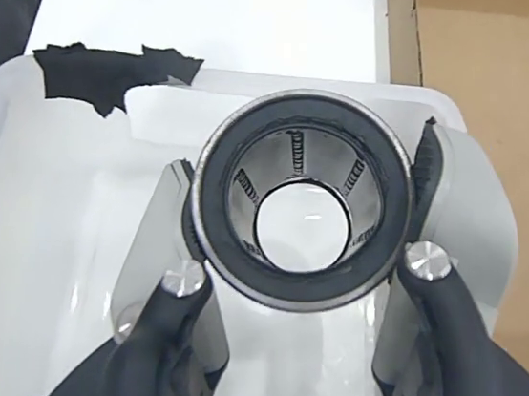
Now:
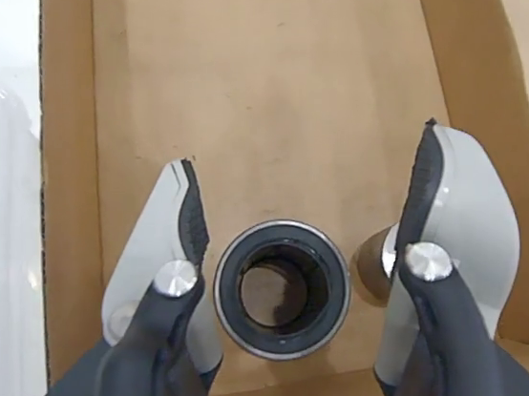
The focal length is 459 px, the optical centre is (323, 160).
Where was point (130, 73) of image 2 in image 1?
hidden
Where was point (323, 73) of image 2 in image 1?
out of view
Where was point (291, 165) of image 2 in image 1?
out of view
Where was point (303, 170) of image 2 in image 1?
out of view
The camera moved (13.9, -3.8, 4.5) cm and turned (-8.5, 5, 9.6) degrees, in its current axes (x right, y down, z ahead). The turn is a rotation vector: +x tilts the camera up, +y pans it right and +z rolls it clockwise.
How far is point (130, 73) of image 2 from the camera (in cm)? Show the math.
Same point in image 1: hidden, so can't triangulate
Depth ≈ 25.6 cm
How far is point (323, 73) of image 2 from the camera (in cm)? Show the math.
Same point in image 1: out of view, so can't triangulate
Depth ≈ 27.3 cm
